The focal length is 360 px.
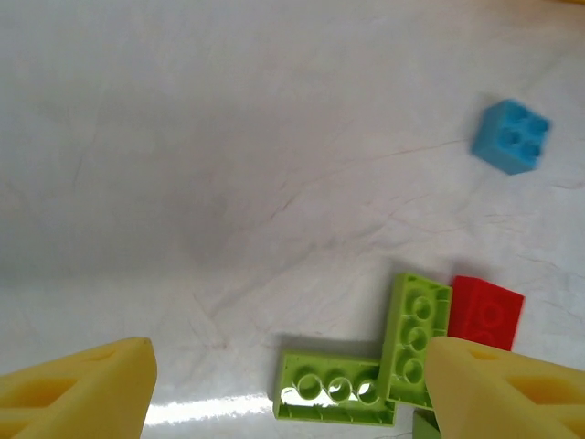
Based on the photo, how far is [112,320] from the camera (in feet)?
0.567

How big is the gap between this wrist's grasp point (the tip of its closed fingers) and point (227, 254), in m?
0.100

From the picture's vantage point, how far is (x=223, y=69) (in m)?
0.191

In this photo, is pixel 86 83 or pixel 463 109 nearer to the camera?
pixel 86 83

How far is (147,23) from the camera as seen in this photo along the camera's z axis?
18.4 centimetres

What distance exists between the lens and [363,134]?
0.204 m

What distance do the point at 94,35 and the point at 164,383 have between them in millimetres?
178

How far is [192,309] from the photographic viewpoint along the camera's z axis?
181mm

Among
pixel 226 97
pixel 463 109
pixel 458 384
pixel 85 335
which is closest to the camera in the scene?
pixel 458 384

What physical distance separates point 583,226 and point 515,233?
5.3cm

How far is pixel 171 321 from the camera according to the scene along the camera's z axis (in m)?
0.178

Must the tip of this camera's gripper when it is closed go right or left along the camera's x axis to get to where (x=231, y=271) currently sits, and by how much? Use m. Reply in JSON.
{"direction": "left", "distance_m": 0.030}

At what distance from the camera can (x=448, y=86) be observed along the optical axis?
8.57 inches

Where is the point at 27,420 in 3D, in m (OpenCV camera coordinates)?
(-0.041, 0.032, 0.056)

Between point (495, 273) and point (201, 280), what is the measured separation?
17.4cm

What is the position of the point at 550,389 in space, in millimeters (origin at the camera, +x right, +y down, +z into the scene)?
(51, 33, 69)

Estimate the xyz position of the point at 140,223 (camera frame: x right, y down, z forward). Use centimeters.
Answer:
(-7.3, 0.1, 17.8)

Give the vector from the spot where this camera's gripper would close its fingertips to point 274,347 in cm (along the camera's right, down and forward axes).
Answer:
(-0.7, 3.1, 9.5)

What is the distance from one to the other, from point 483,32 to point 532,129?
72 millimetres

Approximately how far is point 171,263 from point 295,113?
4.07 inches

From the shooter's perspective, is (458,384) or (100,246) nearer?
(458,384)

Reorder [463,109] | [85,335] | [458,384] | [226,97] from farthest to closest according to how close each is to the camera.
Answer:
1. [463,109]
2. [226,97]
3. [85,335]
4. [458,384]

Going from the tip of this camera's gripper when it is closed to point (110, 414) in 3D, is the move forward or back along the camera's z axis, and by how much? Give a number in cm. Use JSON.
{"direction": "back", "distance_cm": 2.2}

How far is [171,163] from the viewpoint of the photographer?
0.183 m

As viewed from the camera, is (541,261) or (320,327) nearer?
(320,327)

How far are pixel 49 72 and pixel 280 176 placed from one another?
12.4cm

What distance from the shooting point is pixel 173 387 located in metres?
0.176
